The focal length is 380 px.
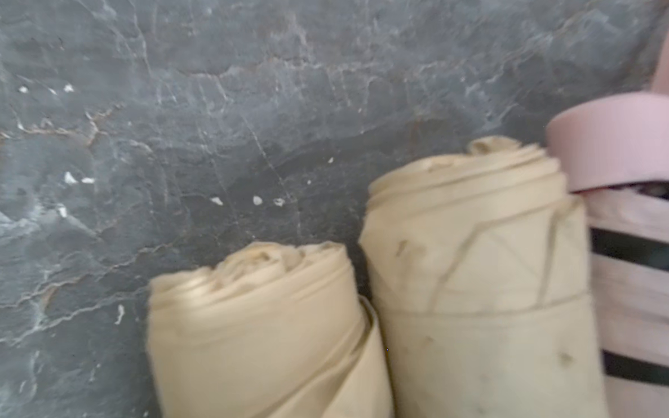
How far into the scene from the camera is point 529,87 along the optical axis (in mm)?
160

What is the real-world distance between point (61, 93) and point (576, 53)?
185 mm

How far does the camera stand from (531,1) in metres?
0.164

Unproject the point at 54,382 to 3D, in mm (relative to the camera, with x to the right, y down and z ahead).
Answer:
(-87, 50, 100)

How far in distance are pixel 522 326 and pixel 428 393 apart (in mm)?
24

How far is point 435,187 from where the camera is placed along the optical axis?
3.57 inches

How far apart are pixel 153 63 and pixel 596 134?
13.7 cm

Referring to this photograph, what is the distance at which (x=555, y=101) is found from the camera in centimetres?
16.2

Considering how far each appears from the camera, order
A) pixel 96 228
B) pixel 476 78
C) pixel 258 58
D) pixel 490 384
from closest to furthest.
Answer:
pixel 490 384, pixel 96 228, pixel 258 58, pixel 476 78

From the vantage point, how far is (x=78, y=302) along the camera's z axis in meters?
0.105

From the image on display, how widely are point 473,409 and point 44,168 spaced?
0.440 ft

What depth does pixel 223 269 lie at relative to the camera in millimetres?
75

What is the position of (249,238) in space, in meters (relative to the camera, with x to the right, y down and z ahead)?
(-0.029, 0.009, 0.123)

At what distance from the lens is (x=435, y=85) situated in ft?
0.489

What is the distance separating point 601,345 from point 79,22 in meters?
0.181

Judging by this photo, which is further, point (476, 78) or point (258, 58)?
point (476, 78)

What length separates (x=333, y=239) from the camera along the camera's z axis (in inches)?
5.17

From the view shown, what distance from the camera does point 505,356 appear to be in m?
0.087

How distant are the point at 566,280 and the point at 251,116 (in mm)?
97

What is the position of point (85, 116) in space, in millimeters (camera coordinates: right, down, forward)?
(-81, -28, 113)

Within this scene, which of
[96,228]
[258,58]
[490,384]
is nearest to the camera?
[490,384]

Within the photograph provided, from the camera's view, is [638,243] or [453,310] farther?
[638,243]

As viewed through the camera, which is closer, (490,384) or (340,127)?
(490,384)
